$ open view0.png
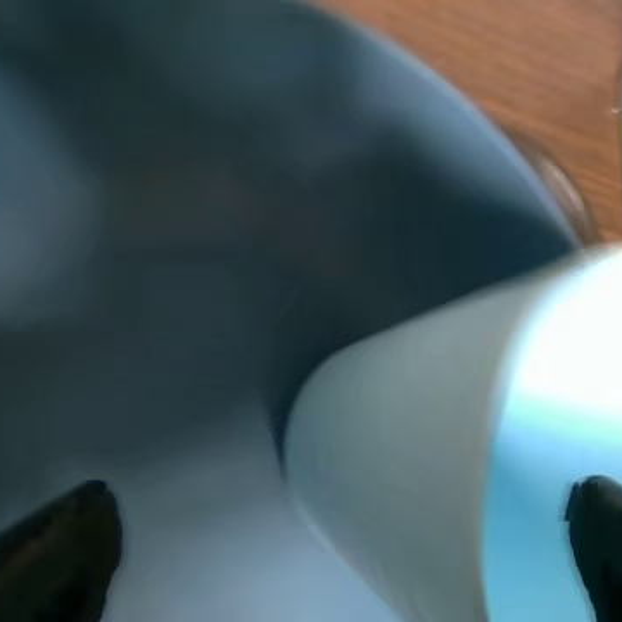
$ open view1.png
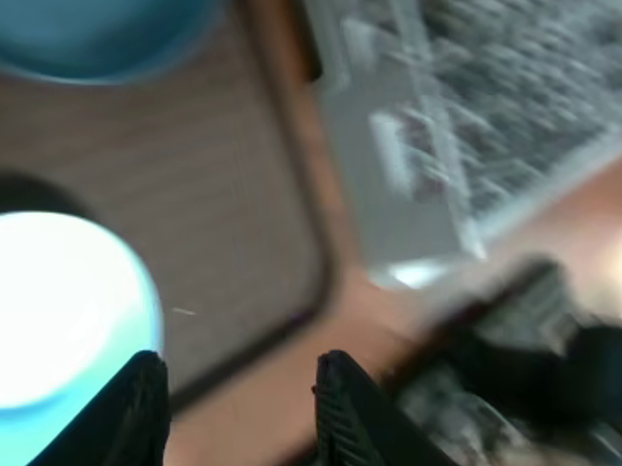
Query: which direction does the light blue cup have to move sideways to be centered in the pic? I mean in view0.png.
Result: left
